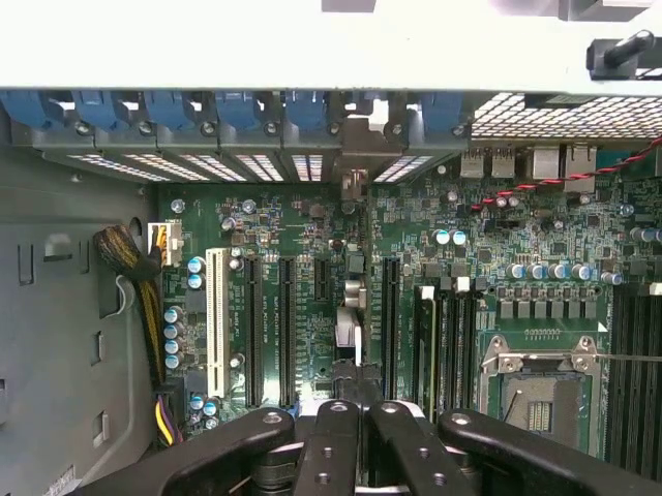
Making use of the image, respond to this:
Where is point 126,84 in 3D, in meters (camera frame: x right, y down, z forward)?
(-0.046, -0.038, 0.091)

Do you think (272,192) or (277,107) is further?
(272,192)

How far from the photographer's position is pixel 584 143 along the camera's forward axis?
211 mm

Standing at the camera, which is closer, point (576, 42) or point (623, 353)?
point (576, 42)

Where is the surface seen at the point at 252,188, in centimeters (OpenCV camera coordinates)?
(-4.6, -3.8, 24.2)

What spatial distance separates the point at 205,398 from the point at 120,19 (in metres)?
0.21

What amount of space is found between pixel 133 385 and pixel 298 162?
0.512 feet

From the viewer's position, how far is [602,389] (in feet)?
0.83

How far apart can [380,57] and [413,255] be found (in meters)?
0.17

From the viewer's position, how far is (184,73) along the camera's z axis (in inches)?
3.56

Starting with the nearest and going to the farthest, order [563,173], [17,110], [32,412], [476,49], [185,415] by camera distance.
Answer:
[476,49] < [17,110] < [32,412] < [563,173] < [185,415]

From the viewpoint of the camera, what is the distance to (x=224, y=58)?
90 millimetres

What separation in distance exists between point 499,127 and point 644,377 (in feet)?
0.63

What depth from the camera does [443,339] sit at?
24.7 cm

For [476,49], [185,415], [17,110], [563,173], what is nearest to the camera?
[476,49]

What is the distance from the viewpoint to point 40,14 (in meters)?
0.09

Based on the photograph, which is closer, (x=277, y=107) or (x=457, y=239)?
(x=277, y=107)

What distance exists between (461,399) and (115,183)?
0.758ft

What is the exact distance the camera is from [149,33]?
0.09 m

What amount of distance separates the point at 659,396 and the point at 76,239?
34.0cm

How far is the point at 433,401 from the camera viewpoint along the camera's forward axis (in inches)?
9.79

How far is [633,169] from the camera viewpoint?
23.9 centimetres

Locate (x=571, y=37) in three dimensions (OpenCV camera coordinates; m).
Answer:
(0.056, -0.050, 0.093)
